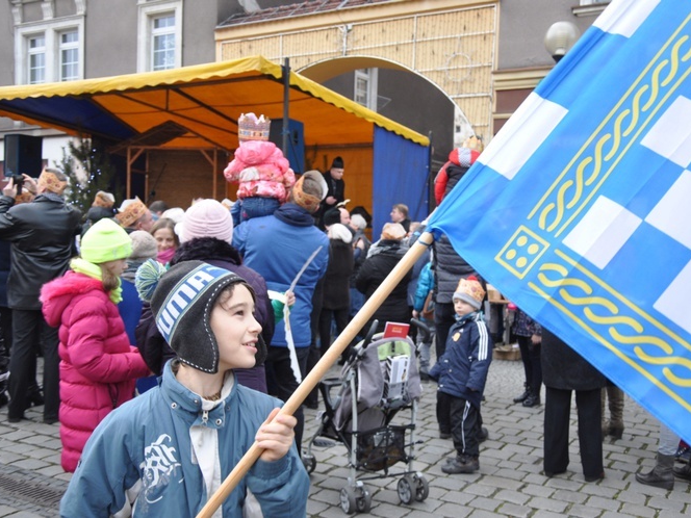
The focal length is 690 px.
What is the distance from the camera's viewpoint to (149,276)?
321 cm

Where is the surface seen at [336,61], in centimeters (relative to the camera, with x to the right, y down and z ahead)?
(-21, -460, 1617)

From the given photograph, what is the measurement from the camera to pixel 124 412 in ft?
6.63

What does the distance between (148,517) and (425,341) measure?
21.2ft

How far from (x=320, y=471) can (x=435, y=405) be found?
228cm

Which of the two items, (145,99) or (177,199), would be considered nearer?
(145,99)

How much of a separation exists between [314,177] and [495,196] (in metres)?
2.92

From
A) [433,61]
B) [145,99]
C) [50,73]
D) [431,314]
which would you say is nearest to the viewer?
[431,314]

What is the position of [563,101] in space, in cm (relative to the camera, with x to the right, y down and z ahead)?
(63, -46, 201)

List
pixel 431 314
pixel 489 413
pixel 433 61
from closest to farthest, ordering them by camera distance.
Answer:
pixel 489 413, pixel 431 314, pixel 433 61

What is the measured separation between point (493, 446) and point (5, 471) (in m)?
3.80

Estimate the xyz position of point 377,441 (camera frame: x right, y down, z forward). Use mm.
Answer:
(212, 1219, 4623)

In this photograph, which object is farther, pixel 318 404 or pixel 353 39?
pixel 353 39

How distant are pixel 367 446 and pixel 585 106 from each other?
125 inches

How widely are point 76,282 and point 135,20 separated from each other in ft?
57.8

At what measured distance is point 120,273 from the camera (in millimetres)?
4055

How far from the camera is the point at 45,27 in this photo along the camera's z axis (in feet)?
69.2

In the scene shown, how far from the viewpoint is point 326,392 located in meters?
4.86

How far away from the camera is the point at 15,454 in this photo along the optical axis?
5.35 meters

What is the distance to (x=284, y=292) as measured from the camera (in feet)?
15.4

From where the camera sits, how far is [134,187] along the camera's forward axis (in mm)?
14854

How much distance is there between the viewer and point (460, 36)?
1435 cm
